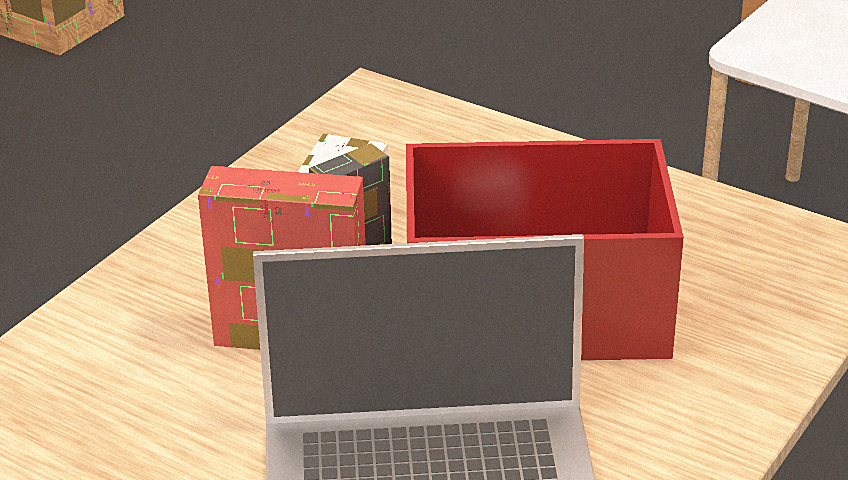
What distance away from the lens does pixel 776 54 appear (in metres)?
2.94

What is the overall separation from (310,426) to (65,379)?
30.0cm

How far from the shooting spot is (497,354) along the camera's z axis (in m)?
1.84

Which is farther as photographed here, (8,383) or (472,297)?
(8,383)

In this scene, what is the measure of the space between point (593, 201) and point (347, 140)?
0.35 meters

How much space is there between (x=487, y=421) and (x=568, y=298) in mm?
165

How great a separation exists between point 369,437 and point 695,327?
0.42 meters

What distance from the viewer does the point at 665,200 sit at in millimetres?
1937

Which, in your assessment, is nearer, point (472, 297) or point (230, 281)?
point (472, 297)

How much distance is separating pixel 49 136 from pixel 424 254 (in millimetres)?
2016

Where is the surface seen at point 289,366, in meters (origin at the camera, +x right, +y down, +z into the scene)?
(-0.143, 0.135, 1.832)

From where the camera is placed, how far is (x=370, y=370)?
1.84 m

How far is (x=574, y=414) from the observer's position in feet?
6.14

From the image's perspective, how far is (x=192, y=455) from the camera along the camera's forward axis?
1.84 m

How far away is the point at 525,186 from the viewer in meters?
2.05

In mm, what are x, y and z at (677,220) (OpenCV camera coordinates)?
(278, -21, 1890)

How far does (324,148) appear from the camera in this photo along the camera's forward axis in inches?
87.30

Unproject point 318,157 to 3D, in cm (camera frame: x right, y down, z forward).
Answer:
(-13.5, -10.5, 220.0)

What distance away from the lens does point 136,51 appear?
12.837 ft
